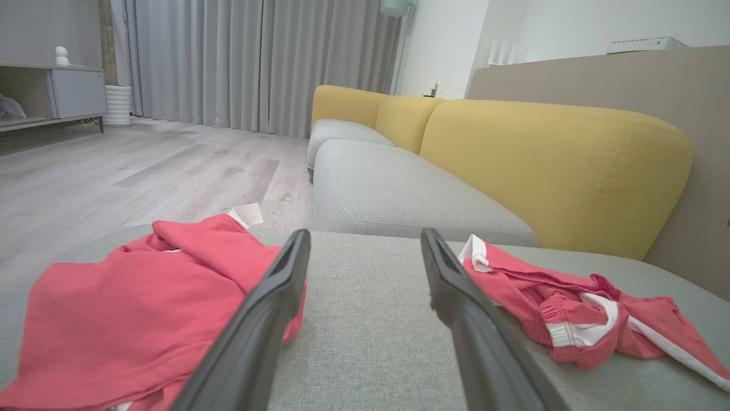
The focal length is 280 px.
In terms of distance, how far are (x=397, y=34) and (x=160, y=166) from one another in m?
3.006

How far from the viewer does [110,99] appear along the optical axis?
7.763 feet

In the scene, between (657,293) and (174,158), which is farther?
(174,158)

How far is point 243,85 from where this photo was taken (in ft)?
10.613

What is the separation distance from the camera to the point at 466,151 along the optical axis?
3.944ft

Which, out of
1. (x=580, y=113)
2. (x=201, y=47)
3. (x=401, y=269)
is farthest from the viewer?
(x=201, y=47)

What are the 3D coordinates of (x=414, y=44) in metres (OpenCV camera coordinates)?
(0.498, -1.773, 2.817)

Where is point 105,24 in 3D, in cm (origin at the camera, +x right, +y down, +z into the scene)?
(-225.0, -167.4, 224.5)

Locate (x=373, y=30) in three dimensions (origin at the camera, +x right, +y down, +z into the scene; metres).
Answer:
(0.090, -2.229, 3.267)

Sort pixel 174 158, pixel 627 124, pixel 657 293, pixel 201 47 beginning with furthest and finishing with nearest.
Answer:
pixel 201 47
pixel 174 158
pixel 627 124
pixel 657 293

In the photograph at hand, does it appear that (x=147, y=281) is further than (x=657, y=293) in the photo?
No

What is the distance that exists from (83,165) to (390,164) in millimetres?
1773

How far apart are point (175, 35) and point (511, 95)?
3457mm

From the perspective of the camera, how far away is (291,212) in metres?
1.392

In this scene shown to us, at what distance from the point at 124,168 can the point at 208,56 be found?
214.8 cm

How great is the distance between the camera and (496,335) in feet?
0.208

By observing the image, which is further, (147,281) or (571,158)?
(571,158)

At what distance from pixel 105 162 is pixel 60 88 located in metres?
0.731

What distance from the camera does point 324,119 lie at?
2.890m

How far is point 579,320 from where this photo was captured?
0.752ft

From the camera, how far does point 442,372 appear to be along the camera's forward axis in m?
0.230

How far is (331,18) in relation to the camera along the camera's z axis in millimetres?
3136

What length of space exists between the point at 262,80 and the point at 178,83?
3.028 feet
